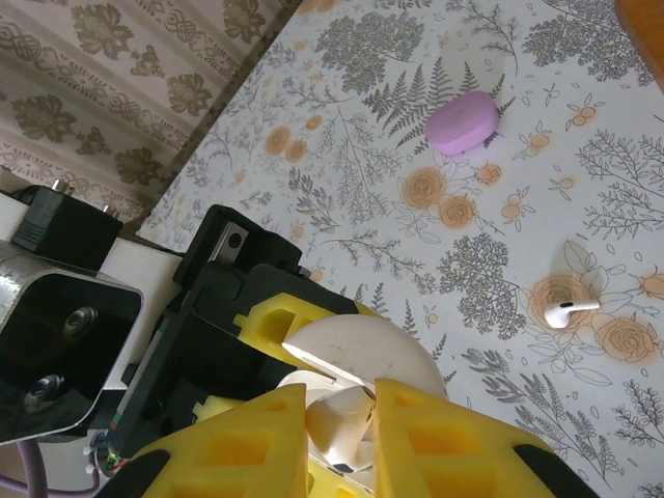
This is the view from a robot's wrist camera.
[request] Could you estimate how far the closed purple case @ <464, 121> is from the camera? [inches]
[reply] Its depth is about 13.0 in.
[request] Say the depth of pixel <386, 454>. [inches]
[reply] 2.4 in or so.
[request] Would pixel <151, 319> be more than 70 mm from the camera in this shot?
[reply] yes
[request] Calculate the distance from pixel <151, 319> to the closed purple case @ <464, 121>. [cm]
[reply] Approximately 28.2 cm.
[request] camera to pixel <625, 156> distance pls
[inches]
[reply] 11.0 in or so.
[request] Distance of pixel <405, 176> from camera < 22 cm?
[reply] no
